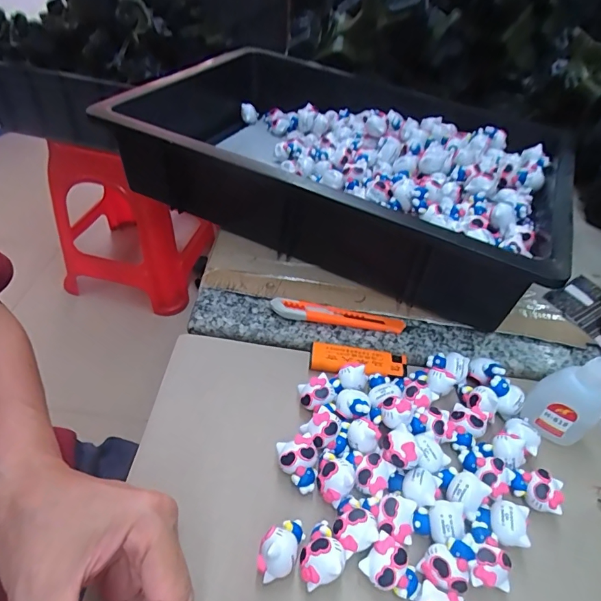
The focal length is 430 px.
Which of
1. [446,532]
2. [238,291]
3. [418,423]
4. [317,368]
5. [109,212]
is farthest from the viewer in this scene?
[109,212]

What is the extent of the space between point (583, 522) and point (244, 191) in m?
0.36

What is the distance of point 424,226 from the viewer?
33.4 cm

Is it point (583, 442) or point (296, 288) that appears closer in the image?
point (583, 442)

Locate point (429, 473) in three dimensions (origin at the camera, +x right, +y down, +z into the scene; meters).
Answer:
(0.087, 0.116, 0.286)

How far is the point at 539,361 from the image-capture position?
1.269 feet

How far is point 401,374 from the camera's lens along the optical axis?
0.35m

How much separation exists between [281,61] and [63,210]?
0.82 meters

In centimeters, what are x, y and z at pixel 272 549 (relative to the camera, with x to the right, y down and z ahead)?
(-1.5, 13.7, 23.5)

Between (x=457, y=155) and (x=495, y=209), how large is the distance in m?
0.09

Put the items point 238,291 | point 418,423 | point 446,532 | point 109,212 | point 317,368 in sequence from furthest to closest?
1. point 109,212
2. point 238,291
3. point 317,368
4. point 418,423
5. point 446,532

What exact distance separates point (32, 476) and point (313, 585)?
16.1 cm

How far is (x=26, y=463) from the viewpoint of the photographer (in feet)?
0.73

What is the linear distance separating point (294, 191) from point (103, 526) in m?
0.27

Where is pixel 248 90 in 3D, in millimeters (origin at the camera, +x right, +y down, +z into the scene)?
(-75, -306, 622)

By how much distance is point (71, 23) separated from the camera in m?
0.91

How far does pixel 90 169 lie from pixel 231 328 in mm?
904

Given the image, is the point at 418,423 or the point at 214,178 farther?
the point at 214,178

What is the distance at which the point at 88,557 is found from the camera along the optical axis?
0.19 m

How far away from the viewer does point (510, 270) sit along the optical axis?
1.039ft

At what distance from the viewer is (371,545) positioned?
0.25 m

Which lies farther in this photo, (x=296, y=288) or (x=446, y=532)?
(x=296, y=288)

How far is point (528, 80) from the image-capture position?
2.095 ft
